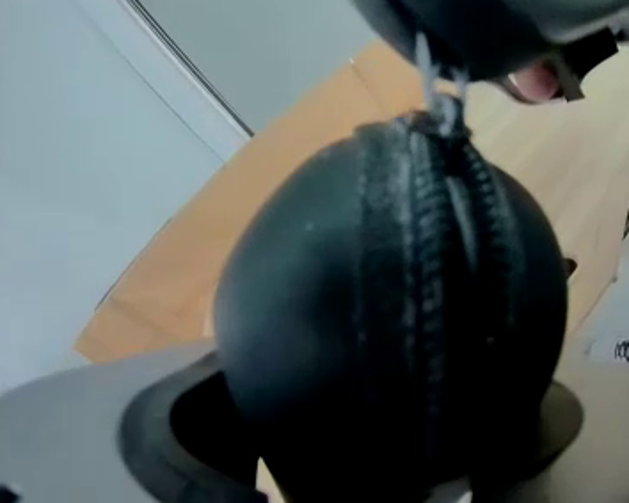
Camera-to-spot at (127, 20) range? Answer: 51.3 cm.
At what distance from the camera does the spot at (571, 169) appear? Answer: 31.8 cm.
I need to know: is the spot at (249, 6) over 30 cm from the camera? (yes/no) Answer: Yes.
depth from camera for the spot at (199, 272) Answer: 93.1 cm.
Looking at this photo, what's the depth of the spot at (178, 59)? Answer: 72.0 cm.
